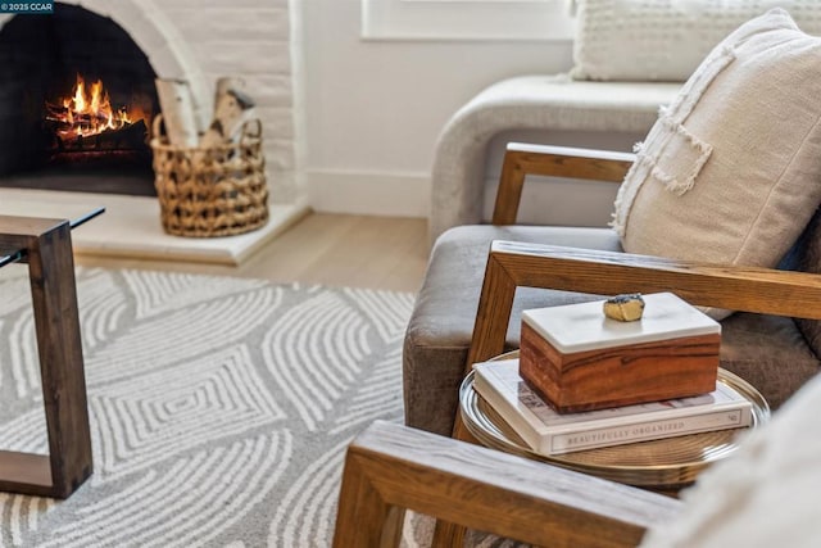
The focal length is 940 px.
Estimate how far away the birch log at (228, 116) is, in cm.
295.1
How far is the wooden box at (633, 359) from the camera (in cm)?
98.9
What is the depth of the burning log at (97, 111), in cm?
217.6
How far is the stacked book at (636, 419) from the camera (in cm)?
99.2
